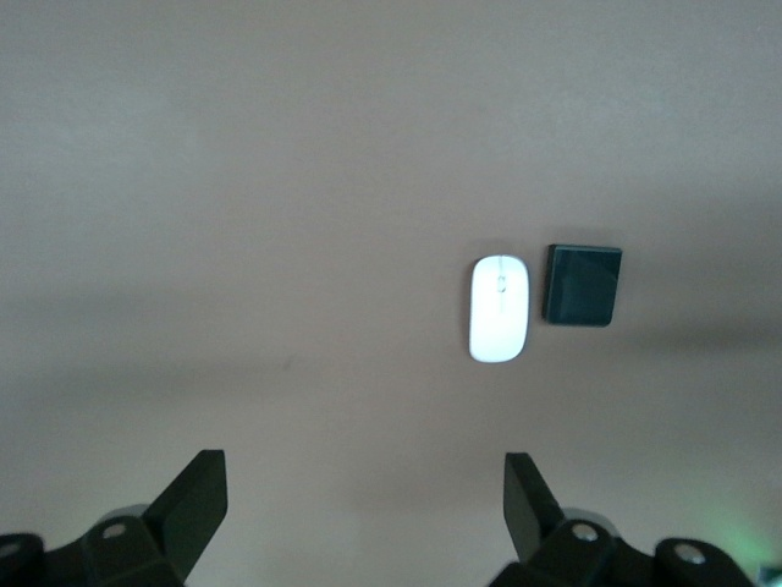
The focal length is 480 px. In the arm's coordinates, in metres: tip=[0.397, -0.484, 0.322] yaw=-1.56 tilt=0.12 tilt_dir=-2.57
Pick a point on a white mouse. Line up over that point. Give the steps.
White mouse: pixel (501, 278)
Where the gripper would land: (364, 299)
Gap right in the image ≈ 0.137 m
Gap up in the image ≈ 0.023 m
Image right, in the arm's axes = (cos(yaw), sin(yaw)) = (cos(-1.56), sin(-1.56)) = (0.011, -1.000)
Image up, in the arm's axes = (-sin(yaw), cos(yaw)) = (1.000, 0.011)
Move = gap right × image right + gap up × image up = 0.137 × (0.011, -1.000) + 0.023 × (1.000, 0.011) = (0.025, -0.137) m
Target = tip + move = (0.397, -0.484) + (0.025, -0.137) = (0.422, -0.621) m
Length of the move = √(0.025² + (-0.137)²) = 0.139 m
Lined up already (within 0.02 m)? 0.139 ≥ 0.02, so no
